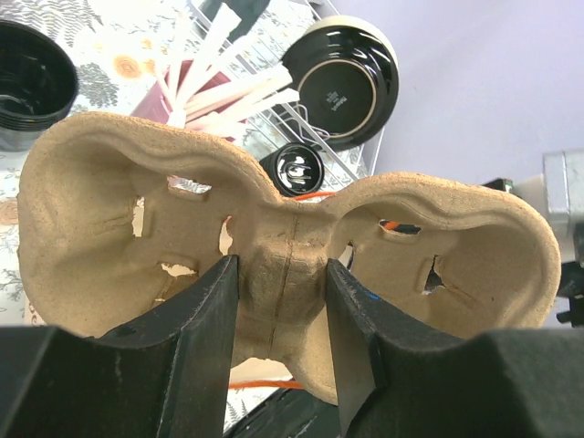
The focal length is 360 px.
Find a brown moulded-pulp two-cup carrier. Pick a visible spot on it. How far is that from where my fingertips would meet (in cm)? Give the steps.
Where the fingertips would meet: pixel (281, 265), depth ≈ 14.9 cm
Brown moulded-pulp two-cup carrier: pixel (109, 228), depth ≈ 16.1 cm
Ahead = object depth − fingertip depth = 16.1 − 14.9 = 1.2 cm
Right of the fingertips ≈ -7.8 cm
Down from the fingertips ≈ -1.5 cm
Distance = √(ahead² + right² + down²) = √(1.2² + (-7.8)² + (-1.5)²) = 8.0 cm
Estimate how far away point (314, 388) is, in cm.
15.4
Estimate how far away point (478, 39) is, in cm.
67.5
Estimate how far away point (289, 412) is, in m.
0.55
